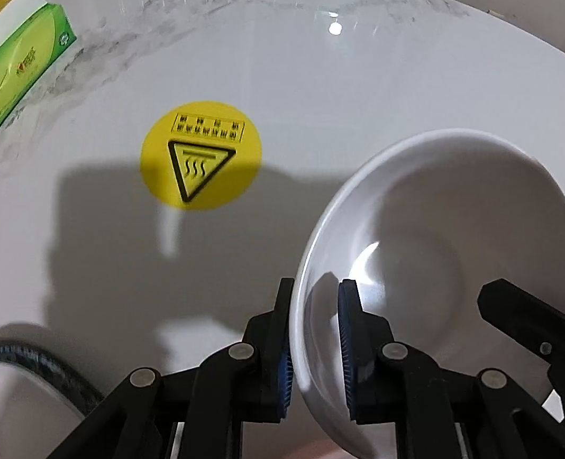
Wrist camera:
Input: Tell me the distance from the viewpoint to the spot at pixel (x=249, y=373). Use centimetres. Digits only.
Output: 7.6
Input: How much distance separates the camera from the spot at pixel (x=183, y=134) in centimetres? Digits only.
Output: 24.9
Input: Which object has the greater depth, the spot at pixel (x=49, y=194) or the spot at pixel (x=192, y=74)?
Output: spot at pixel (x=192, y=74)
